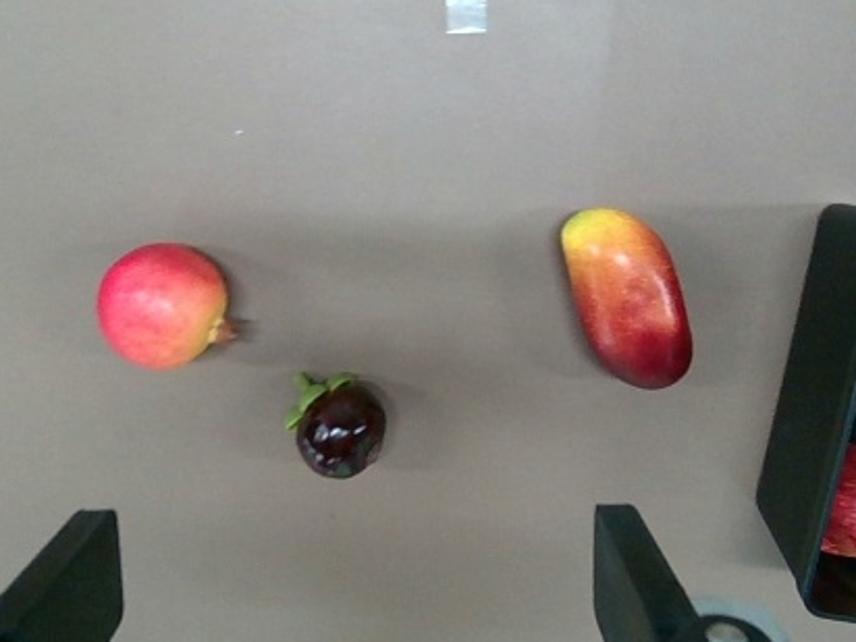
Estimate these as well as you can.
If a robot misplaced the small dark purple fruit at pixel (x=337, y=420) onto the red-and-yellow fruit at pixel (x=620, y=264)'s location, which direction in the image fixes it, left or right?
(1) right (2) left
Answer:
(2)
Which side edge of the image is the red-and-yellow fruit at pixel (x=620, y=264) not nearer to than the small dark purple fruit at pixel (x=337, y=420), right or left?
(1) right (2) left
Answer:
(2)
